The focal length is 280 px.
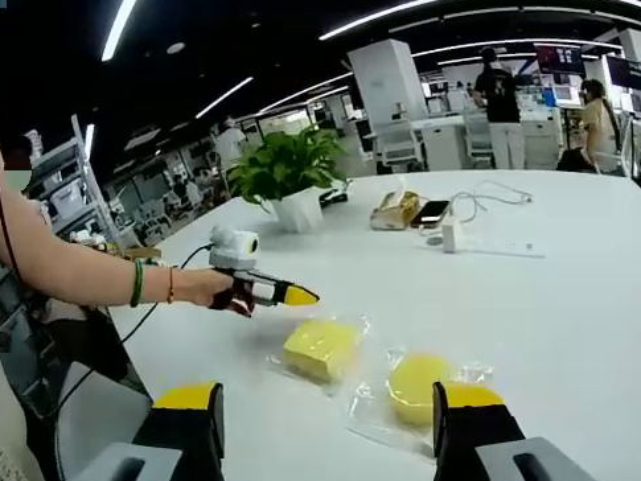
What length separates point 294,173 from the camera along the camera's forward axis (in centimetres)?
80.7

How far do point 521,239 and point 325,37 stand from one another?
4.635 metres

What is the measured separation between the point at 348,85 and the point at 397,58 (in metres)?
1.180

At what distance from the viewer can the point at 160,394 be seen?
0.397 m

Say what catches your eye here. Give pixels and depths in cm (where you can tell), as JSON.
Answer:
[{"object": "square block", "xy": [324, 346], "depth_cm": 35.6}, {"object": "white table", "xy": [588, 308]}, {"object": "white charger box", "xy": [451, 235], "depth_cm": 51.4}, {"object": "gold bag", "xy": [399, 209], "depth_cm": 67.3}, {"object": "round block", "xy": [415, 386], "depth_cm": 25.6}, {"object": "potted plant", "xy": [288, 169], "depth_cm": 75.9}]

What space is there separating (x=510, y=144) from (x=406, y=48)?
12.574 feet

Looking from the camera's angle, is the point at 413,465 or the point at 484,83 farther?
the point at 484,83

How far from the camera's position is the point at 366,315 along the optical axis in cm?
44.9

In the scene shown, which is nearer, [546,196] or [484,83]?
[546,196]

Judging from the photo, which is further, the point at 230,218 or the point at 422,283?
the point at 230,218

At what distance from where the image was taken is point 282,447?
0.875ft

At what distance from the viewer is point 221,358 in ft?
1.496

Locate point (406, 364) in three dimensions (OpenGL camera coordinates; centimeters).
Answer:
(9.9, -14.1, -28.8)

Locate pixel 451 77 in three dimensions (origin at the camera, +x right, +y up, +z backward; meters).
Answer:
(2.669, 3.471, -4.632)

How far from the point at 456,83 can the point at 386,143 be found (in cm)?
307.8

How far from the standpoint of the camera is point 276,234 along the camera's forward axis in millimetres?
973

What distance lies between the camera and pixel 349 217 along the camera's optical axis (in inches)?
35.14

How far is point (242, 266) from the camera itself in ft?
1.419
